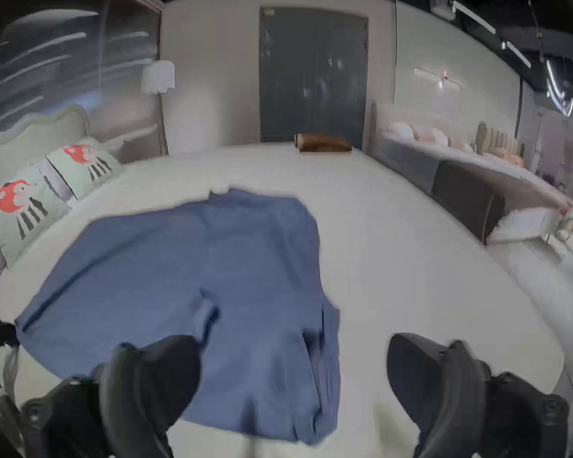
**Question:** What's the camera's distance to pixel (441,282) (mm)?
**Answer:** It's 257 mm away.

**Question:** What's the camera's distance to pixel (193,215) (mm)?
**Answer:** It's 439 mm away.

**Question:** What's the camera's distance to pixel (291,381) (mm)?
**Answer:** It's 158 mm away.

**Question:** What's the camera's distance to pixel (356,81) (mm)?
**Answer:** It's 2280 mm away.

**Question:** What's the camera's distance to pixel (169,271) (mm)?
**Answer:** It's 291 mm away.

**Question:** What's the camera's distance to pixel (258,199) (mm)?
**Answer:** It's 471 mm away.

